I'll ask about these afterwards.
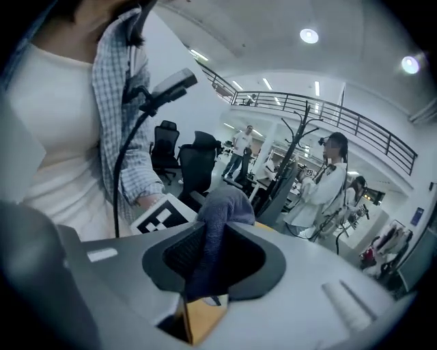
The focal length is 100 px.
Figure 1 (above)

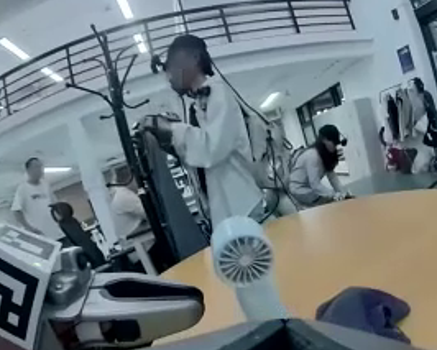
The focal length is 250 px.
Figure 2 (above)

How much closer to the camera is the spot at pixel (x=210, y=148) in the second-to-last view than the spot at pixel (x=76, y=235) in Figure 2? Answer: 2.4 feet.
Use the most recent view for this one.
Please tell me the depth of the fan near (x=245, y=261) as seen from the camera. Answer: About 0.7 feet.
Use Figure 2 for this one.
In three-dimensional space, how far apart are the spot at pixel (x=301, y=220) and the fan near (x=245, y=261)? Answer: About 1.8 feet.
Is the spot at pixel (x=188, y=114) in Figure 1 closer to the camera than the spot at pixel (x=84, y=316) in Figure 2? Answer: No.
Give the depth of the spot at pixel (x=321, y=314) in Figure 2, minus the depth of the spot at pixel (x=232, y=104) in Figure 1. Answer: -13.4 feet.
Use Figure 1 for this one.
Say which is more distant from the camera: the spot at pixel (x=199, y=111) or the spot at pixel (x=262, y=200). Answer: The spot at pixel (x=199, y=111).
